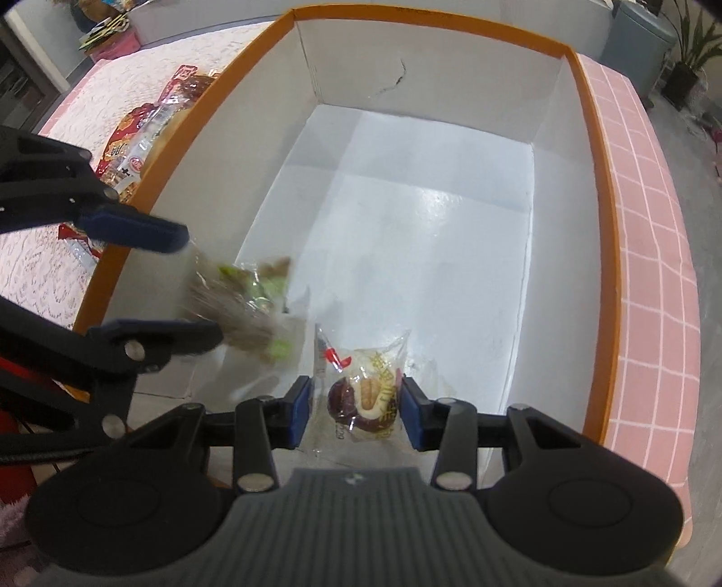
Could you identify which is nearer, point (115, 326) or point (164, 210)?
point (115, 326)

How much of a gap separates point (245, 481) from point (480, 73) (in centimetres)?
26.8

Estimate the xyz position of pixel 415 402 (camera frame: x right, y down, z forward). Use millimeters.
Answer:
(19, 32, 109)

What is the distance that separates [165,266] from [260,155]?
0.119 m

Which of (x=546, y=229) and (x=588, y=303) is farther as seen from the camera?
(x=546, y=229)

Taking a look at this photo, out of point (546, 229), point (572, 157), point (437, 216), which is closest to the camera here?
point (572, 157)

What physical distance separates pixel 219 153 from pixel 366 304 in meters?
0.141

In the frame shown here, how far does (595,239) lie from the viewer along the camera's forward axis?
0.128 m

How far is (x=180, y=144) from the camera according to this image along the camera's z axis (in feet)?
0.511

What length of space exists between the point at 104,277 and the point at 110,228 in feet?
0.087

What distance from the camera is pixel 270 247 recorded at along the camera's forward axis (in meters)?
0.250

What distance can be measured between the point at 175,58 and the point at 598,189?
0.609 meters

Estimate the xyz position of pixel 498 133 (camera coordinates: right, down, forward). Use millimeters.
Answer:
(123, -150, 254)

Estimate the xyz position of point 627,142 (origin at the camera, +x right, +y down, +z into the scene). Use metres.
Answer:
(0.284, -0.172, 0.243)

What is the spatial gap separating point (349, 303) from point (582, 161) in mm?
173

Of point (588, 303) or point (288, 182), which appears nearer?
point (588, 303)

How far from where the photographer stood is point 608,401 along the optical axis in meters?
0.095

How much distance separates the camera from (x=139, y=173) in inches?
10.41

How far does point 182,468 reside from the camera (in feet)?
0.187

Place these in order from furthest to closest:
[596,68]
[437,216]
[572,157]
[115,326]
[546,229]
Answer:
[596,68] > [437,216] > [546,229] > [572,157] > [115,326]

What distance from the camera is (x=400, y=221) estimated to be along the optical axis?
0.244 meters

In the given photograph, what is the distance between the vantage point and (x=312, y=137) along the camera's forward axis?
10.99 inches

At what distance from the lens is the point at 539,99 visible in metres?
0.198
